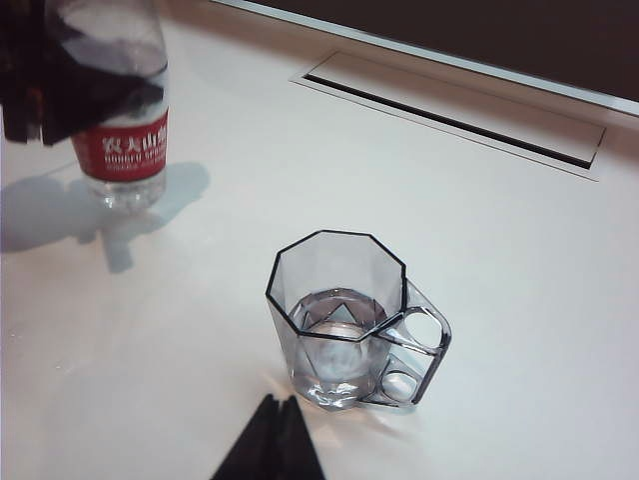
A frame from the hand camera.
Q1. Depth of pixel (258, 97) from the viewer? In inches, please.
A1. Approximately 23.2 in.

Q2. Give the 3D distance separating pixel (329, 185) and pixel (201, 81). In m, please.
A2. That's roughly 0.280 m.

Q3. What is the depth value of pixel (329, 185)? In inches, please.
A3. I'd estimate 18.4 in.

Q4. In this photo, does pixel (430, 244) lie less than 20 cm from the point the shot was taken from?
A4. no

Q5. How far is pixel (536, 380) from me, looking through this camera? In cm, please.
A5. Somewhere near 32.1 cm.

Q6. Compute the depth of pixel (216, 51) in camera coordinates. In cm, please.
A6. About 68.0 cm.

